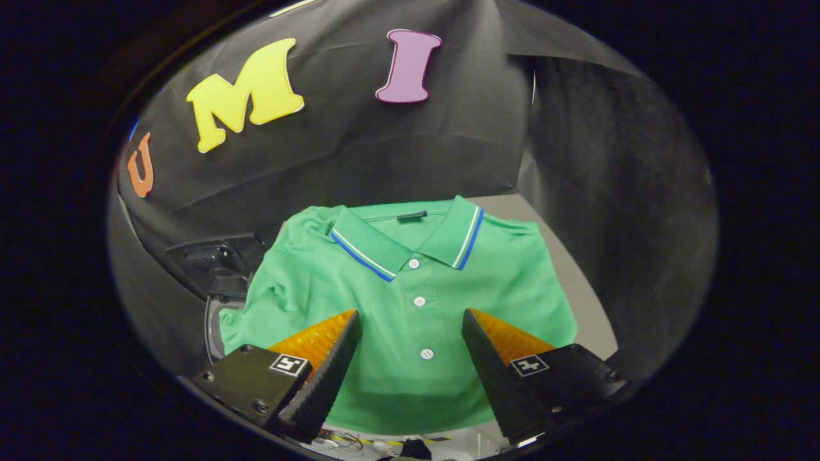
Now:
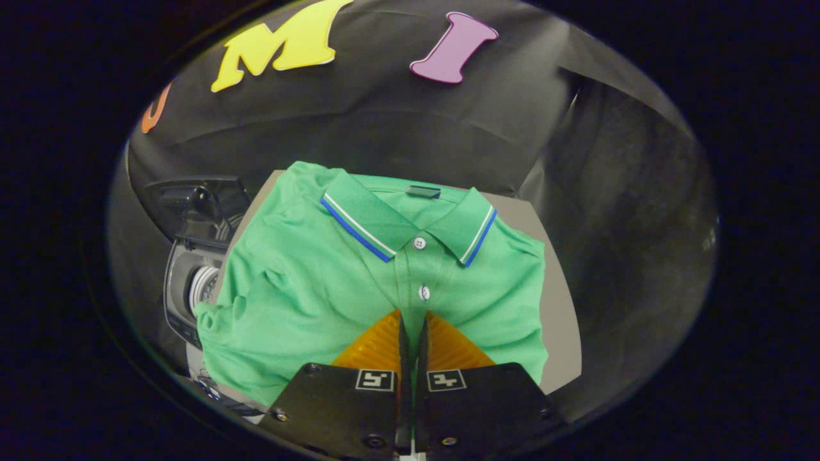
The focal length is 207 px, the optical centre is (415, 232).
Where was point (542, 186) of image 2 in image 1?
[537, 175]
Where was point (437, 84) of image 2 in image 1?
[407, 105]
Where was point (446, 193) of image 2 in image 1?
[438, 207]
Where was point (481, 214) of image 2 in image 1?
[467, 220]
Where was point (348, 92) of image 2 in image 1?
[329, 134]
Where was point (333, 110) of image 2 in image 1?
[322, 153]
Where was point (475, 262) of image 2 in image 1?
[475, 258]
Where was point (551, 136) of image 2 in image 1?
[527, 124]
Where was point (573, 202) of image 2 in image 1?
[570, 181]
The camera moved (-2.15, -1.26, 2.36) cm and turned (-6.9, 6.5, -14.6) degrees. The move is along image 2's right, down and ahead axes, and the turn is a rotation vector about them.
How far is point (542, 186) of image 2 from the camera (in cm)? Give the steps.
In image 1: (537, 175)
Lens distortion: too large to triangulate
Depth by eye ≈ 53.2 cm
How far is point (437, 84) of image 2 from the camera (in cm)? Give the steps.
In image 1: (407, 105)
Lens distortion: too large to triangulate
Depth by eye ≈ 39.4 cm
